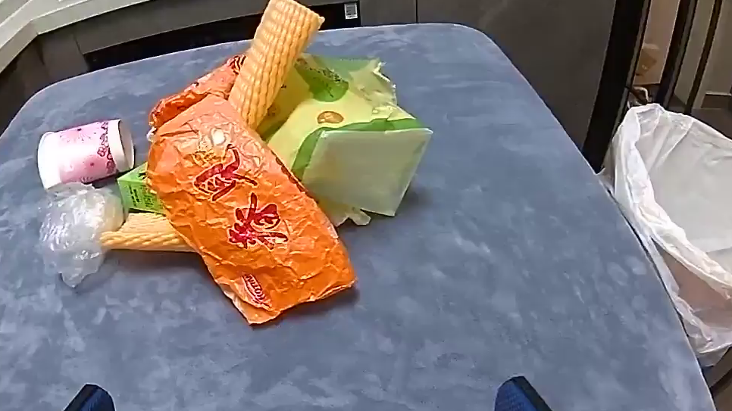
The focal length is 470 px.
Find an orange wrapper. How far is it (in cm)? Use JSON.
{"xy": [271, 249], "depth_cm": 28.0}
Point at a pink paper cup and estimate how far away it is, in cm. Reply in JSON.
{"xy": [86, 153], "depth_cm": 39.6}
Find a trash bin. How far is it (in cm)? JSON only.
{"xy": [701, 218], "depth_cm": 44.1}
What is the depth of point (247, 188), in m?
0.28
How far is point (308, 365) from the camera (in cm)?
27.8
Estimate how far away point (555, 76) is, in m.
0.96
